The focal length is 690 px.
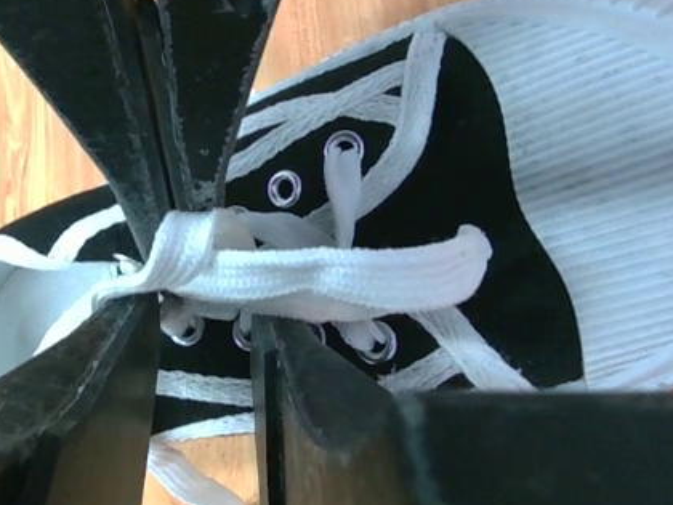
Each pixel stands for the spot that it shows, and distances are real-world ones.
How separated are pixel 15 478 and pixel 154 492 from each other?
20.5 centimetres

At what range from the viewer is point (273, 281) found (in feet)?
0.358

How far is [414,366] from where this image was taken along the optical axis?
0.140m

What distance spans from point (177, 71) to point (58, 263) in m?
0.094

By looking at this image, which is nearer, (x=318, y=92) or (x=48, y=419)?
(x=48, y=419)

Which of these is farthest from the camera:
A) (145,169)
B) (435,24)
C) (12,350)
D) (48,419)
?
(12,350)

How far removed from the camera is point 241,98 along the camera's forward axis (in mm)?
96

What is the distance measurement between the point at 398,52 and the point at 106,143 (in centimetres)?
7.5

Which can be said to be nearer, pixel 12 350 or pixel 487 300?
pixel 487 300

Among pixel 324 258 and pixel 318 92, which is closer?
pixel 324 258

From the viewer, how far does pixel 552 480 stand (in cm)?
3.4

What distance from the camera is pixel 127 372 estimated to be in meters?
0.111

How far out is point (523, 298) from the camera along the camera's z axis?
0.442 feet

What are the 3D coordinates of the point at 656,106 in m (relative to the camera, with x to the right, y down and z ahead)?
(0.053, -0.025, 0.124)

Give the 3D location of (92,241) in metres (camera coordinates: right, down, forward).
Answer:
(-0.059, -0.003, 0.161)

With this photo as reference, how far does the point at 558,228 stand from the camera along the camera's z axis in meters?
0.132

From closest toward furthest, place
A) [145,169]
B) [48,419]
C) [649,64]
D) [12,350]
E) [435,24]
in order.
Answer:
[48,419] < [145,169] < [649,64] < [435,24] < [12,350]

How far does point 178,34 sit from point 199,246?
38 millimetres

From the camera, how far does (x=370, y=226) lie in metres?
0.150

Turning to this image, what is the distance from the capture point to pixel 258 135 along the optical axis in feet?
0.524

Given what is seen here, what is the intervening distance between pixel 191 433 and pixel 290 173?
0.212 ft

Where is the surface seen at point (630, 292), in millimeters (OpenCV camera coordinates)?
(49, 7, 126)

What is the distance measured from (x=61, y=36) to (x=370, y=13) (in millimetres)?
131
